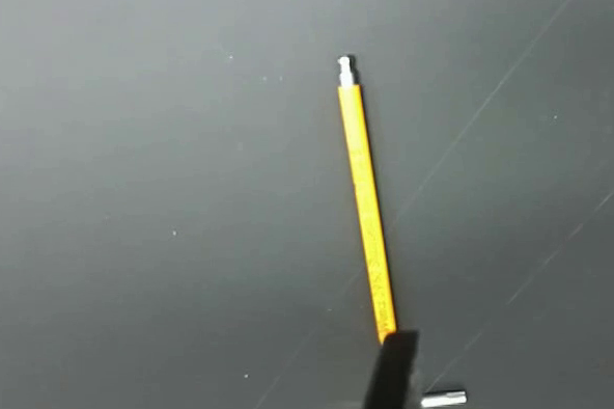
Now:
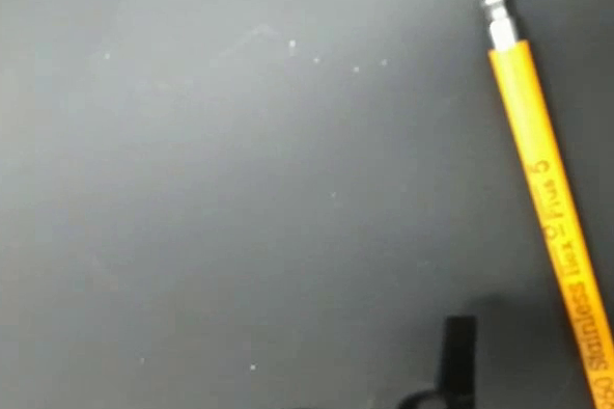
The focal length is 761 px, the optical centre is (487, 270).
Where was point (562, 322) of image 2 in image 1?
[359, 237]
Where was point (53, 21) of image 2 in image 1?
[90, 14]
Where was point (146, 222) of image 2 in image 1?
[124, 138]
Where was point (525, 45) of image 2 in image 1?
[358, 88]
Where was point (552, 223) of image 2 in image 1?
[359, 182]
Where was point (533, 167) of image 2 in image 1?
[353, 151]
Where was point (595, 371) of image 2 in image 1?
[373, 267]
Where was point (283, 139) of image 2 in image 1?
[216, 107]
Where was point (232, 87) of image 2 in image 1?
[191, 73]
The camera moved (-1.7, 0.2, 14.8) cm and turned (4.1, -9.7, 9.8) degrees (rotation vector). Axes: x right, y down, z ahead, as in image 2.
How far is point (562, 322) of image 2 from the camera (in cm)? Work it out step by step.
In image 1: (359, 237)
Lens distortion: small
Corrected for the turn = (359, 237) rotated by (-4.1, 9.7, -9.8) degrees = (489, 302)
Disparity in x = 489 - 562 = -73 px
Pixels from centre = 489 - 487 = 2 px
Depth = (focal length × move right - pixels from centre × move ahead) / disparity = (761 × (-1.7) - 2 × 14.8) / (-73) = (-1293.7 - 29.6) / (-73) = -1323.3 / (-73) = 18.1 cm
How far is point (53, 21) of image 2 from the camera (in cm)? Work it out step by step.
In image 1: (90, 14)
Lens distortion: small
Corrected for the turn = (90, 14) rotated by (-4.1, 9.7, -9.8) degrees = (218, 143)
Disparity in x = 218 - 53 = 165 px
Pixels from centre = 218 - 487 = -269 px
Depth = (focal length × move right - pixels from centre × move ahead) / disparity = (761 × (-1.7) - (-269) × 14.8) / 165 = (-1293.7 - (-3981.2)) / 165 = 2687.5 / 165 = 16.3 cm
